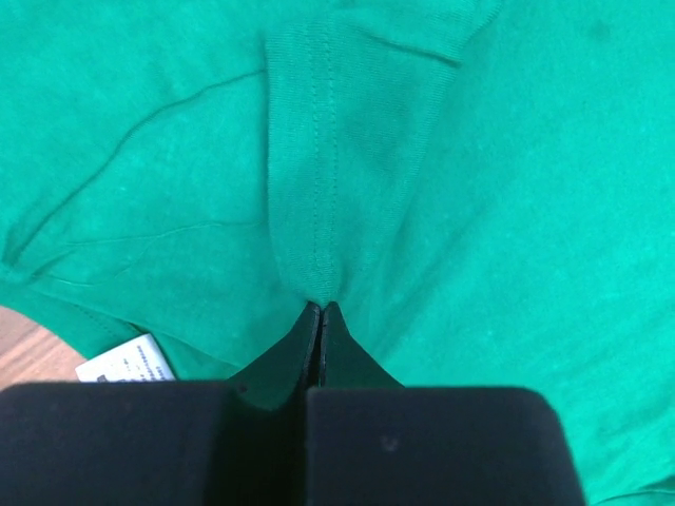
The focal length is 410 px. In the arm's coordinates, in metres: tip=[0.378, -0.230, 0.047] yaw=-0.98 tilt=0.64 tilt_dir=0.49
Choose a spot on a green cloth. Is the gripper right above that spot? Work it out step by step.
Green cloth: at (446, 168)
Spot straight below the gripper: (321, 294)
Error right in the image ≈ 0.051 m
Error up in the image ≈ 0.049 m
Image right, in the arm's axes = (cos(yaw), sin(yaw)) = (cos(-0.98), sin(-0.98)) = (0.557, -0.830)
Image up, in the arm's axes = (-sin(yaw), cos(yaw)) = (0.830, 0.557)
Move = error right * image right + error up * image up = 0.051 * (0.557, -0.830) + 0.049 * (0.830, 0.557) = (0.069, -0.015) m
Target = tip + move = (0.378, -0.230) + (0.069, -0.015) = (0.447, -0.245) m
Length of the move = sqrt(0.069^2 + (-0.015)^2) = 0.071 m
Lined up (within 0.02 m)? 0.071 >= 0.02, so no
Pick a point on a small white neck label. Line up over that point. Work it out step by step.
Small white neck label: at (137, 361)
Spot straight below the gripper: (321, 294)
Error right in the image ≈ -0.079 m
Error up in the image ≈ -0.032 m
Image right, in the arm's axes = (cos(yaw), sin(yaw)) = (cos(-0.98), sin(-0.98)) = (0.557, -0.830)
Image up, in the arm's axes = (-sin(yaw), cos(yaw)) = (0.830, 0.557)
Move = error right * image right + error up * image up = -0.079 * (0.557, -0.830) + (-0.032) * (0.830, 0.557) = (-0.071, 0.048) m
Target = tip + move = (0.378, -0.230) + (-0.071, 0.048) = (0.307, -0.182) m
Length of the move = sqrt((-0.071)^2 + 0.048^2) = 0.086 m
Lined up already (within 0.02 m)? 0.086 >= 0.02, so no
